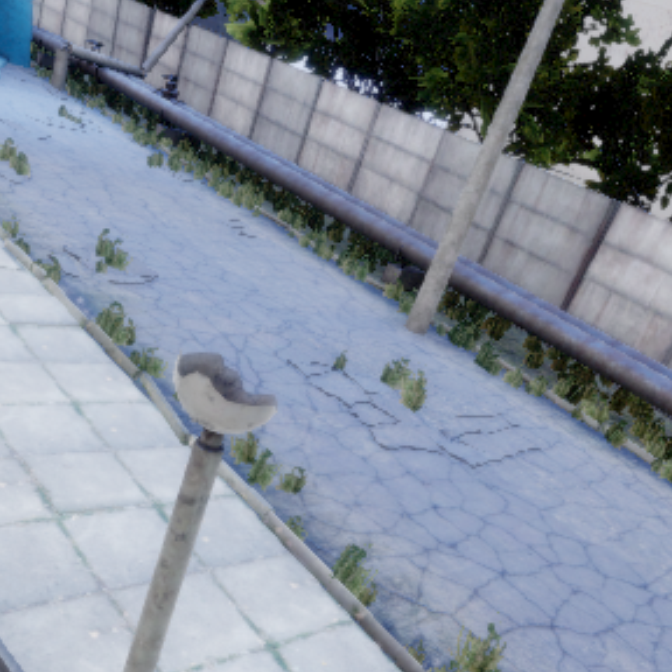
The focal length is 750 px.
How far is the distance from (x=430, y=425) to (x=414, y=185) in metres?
12.8

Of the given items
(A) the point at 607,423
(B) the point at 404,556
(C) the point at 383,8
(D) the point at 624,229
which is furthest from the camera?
(C) the point at 383,8

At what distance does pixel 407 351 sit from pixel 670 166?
1097 cm

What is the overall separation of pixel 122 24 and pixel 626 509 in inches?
1268

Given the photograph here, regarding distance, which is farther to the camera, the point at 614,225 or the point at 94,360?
the point at 614,225

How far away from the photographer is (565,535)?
968cm

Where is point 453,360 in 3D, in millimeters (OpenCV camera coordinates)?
(2383, 601, 15398)

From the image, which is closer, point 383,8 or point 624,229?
point 624,229

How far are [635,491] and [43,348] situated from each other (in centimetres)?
933

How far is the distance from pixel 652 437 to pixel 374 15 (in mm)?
20593

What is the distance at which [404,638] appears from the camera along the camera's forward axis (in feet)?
21.4

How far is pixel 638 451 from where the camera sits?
13.8 metres

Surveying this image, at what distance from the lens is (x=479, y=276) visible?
17.7m

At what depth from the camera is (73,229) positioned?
47.7 ft

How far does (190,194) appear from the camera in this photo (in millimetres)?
21184

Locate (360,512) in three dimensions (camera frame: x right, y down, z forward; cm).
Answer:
(28, 206, 837)

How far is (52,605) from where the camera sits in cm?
542

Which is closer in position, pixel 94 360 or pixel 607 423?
pixel 94 360

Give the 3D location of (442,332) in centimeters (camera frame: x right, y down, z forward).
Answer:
(231, 4, 1672)

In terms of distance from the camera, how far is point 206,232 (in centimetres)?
1798

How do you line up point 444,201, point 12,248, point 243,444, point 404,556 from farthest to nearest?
1. point 444,201
2. point 12,248
3. point 243,444
4. point 404,556

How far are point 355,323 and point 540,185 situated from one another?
290 inches

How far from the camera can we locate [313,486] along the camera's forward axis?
856 centimetres
